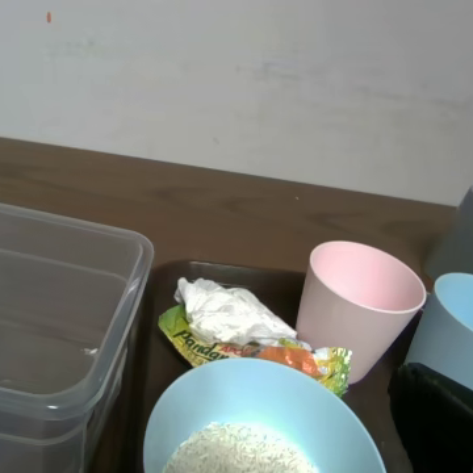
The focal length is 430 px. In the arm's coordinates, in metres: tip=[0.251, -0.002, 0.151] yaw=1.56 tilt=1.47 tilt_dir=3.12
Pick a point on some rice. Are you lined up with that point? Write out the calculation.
Rice: pixel (230, 447)
Where the gripper would land if lowered vertically: below the image
Gap right in the image ≈ 0.047 m
Gap up in the image ≈ 0.079 m
Image right, in the arm's axes = (cos(yaw), sin(yaw)) = (cos(1.56), sin(1.56)) = (0.011, 1.000)
Image up, in the arm's axes = (-sin(yaw), cos(yaw)) = (-1.000, 0.011)
Move = gap right × image right + gap up × image up = 0.047 × (0.011, 1.000) + 0.079 × (-1.000, 0.011) = (-0.078, 0.048) m
Target = tip + move = (0.251, -0.002) + (-0.078, 0.048) = (0.173, 0.046) m
Distance to move = √((-0.078)² + 0.048²) = 0.092 m
Lined up (within 0.02 m)? 0.092 ≥ 0.02, so no
